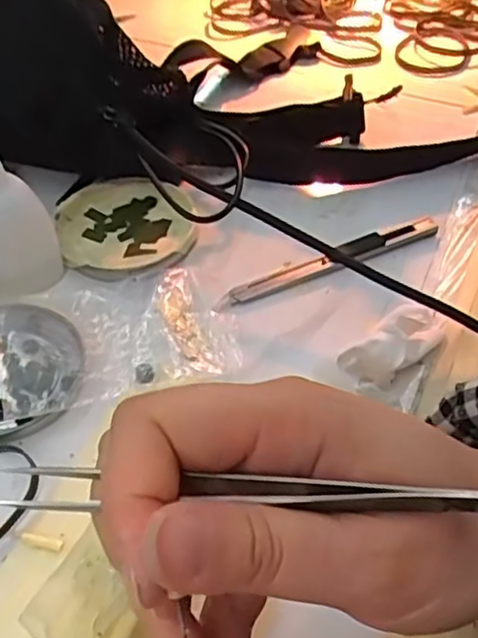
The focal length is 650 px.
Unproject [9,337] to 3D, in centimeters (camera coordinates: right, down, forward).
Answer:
(-11.5, 1.0, 33.2)

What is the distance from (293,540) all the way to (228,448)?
2.6 centimetres

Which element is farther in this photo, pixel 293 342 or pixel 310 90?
pixel 310 90

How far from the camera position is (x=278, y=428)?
15.0 cm

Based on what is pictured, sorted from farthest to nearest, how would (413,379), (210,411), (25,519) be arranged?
(413,379)
(25,519)
(210,411)

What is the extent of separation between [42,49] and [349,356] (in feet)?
0.81

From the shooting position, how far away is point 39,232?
0.34m

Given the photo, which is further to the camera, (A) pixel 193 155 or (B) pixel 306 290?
(A) pixel 193 155

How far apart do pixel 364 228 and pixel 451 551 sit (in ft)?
0.96

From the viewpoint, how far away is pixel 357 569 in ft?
0.45

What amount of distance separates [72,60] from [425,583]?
34.3cm

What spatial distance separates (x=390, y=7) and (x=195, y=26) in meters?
0.16

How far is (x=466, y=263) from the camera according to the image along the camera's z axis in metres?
0.36

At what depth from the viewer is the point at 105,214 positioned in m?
0.40

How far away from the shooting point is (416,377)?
31.7 cm

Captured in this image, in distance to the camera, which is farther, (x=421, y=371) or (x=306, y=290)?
(x=306, y=290)

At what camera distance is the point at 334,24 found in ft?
1.81

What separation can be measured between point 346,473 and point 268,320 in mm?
200

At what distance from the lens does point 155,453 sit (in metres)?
0.14

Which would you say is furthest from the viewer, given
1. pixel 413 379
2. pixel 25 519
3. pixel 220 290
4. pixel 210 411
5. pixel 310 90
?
pixel 310 90

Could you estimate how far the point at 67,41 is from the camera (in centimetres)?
38.7

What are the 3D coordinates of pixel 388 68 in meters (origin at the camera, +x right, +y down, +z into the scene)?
(0.114, -0.187, 0.521)

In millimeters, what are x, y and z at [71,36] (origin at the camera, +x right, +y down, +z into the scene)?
(-93, -155, 390)
